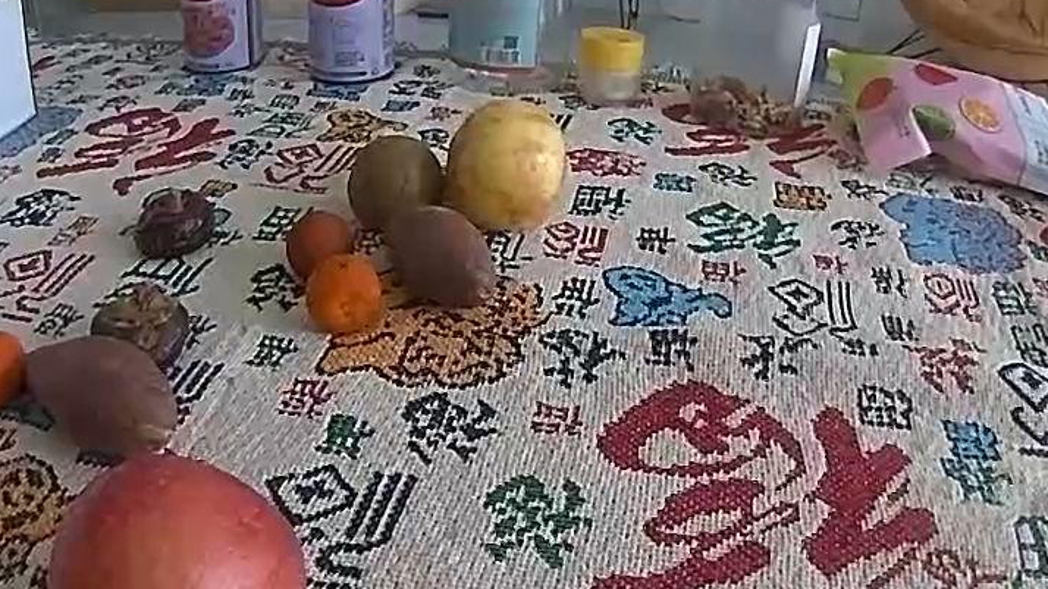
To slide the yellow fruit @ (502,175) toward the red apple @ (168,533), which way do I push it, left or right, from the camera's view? left
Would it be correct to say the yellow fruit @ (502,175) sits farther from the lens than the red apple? yes
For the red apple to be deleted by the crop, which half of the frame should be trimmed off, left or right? left
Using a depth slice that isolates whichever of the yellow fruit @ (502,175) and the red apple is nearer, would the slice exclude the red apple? no
